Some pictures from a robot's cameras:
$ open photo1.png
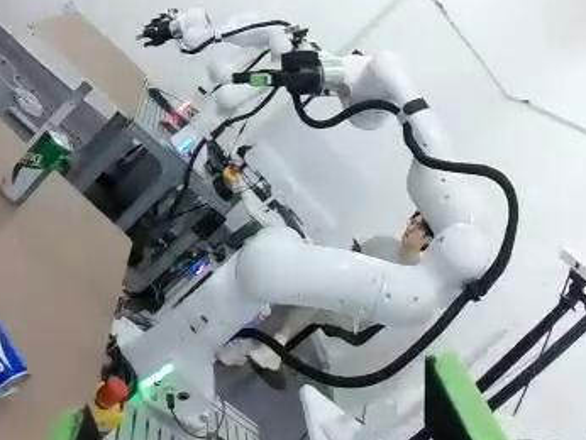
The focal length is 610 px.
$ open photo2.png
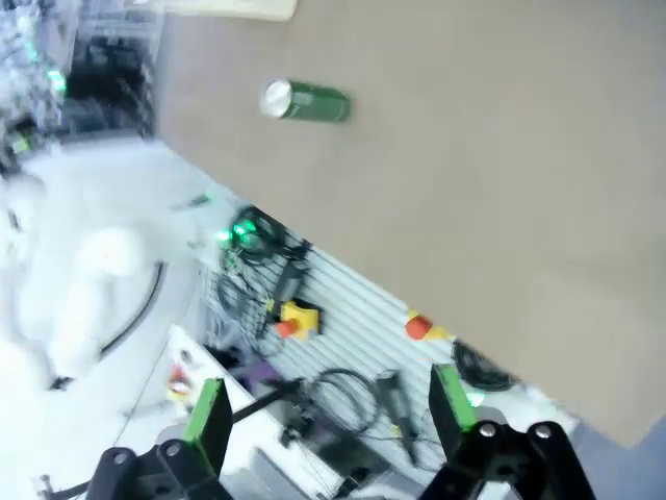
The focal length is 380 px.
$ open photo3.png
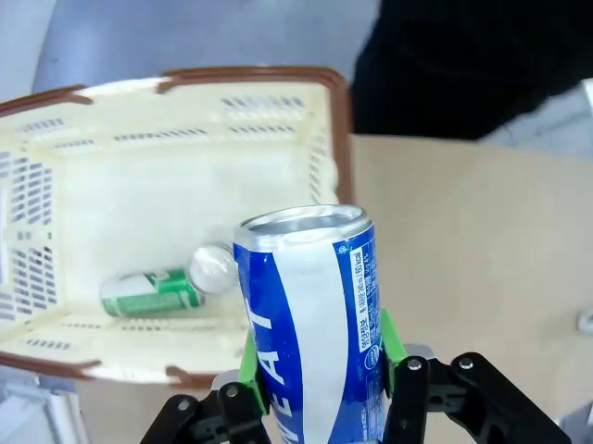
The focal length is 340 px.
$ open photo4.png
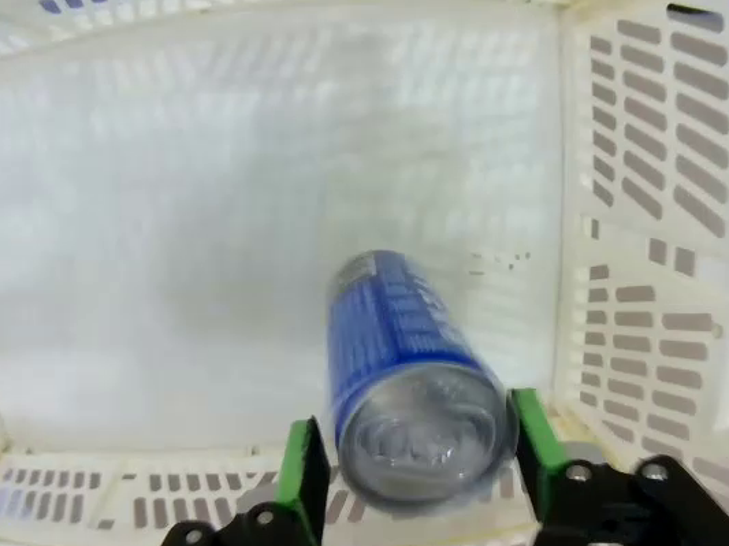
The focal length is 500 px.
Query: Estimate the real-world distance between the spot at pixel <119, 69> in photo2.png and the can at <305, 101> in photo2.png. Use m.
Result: 2.83
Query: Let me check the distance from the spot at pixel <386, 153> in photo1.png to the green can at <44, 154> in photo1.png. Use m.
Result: 3.91
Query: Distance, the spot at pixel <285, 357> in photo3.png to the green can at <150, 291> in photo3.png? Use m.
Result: 0.33
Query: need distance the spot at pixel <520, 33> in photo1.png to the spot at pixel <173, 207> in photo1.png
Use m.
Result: 3.03
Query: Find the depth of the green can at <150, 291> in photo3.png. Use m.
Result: 0.38
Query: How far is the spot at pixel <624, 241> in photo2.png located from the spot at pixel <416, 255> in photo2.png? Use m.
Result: 0.29
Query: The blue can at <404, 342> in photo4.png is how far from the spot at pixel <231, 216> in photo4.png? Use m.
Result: 0.13
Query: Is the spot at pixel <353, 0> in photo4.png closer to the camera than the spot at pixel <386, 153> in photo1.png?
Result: Yep.
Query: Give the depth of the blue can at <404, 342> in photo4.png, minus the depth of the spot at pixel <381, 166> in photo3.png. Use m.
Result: -0.33
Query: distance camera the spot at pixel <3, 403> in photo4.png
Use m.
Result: 0.24
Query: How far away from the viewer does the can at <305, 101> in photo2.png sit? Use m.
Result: 0.46
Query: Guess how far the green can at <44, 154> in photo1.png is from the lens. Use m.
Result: 0.90
